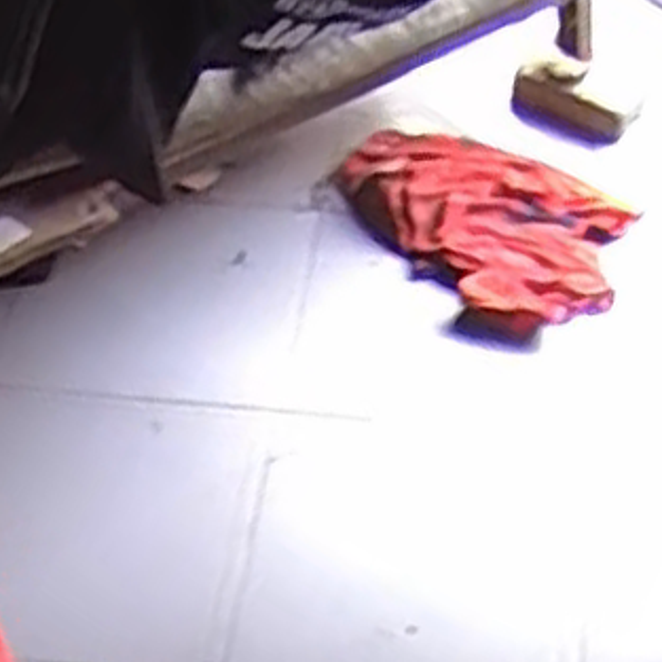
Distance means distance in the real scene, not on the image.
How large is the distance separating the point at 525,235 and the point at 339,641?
676mm

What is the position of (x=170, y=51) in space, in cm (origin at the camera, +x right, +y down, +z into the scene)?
(-12.7, -22.2, 112.3)

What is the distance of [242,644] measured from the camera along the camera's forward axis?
157.0 centimetres

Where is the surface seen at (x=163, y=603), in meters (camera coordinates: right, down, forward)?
(-0.196, 0.321, 1.619)

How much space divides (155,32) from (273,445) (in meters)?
0.737

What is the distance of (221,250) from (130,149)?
0.916 meters

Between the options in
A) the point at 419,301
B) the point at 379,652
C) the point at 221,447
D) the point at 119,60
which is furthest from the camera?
the point at 419,301

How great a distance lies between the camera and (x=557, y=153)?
2225 millimetres

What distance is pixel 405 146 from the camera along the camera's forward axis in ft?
6.574

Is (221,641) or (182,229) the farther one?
(182,229)

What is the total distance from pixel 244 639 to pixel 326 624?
9.7cm

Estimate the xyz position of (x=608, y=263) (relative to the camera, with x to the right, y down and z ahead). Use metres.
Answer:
(0.400, -0.098, 1.970)

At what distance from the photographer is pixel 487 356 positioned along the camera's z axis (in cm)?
187.6

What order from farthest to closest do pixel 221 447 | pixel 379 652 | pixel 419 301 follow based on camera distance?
pixel 419 301
pixel 221 447
pixel 379 652

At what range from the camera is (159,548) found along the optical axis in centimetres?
166.4

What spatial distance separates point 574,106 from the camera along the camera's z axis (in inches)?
84.31

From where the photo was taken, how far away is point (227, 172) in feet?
6.481

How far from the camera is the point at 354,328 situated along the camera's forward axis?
195.7 centimetres

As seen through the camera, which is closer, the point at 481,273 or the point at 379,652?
the point at 379,652

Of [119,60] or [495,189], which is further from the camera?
[495,189]

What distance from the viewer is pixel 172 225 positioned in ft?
6.617

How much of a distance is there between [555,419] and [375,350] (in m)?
0.272

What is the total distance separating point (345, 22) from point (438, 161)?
0.818 m
